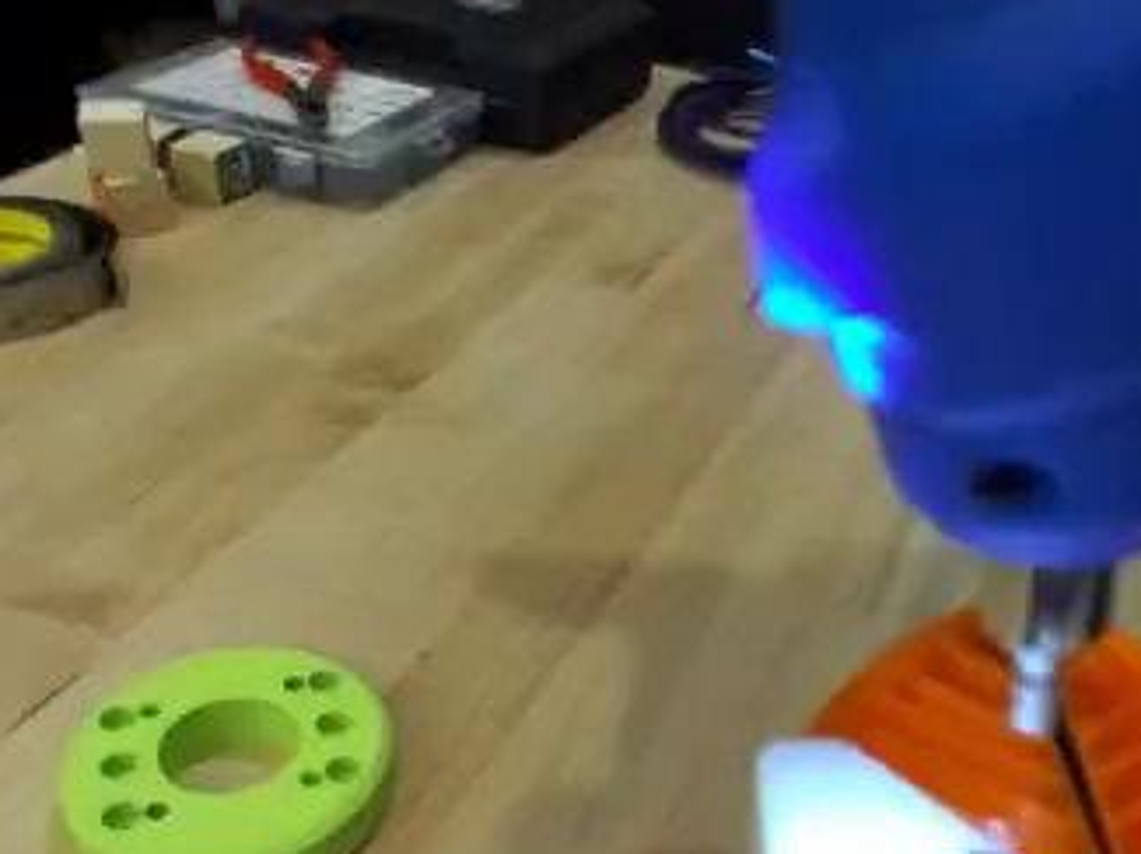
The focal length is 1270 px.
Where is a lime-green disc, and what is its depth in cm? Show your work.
Pixel: (222, 782)
Edge pixels: (61, 778), (386, 778)
Apparent size = 386 - 61 = 325 px
Physical size ≈ 8.6 cm
Depth = focal length * physical size / apparent size = 1270 * 8.6 / 325 = 33.6 cm
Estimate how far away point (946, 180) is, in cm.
8.0
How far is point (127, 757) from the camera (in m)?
0.353
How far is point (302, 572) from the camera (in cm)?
45.2
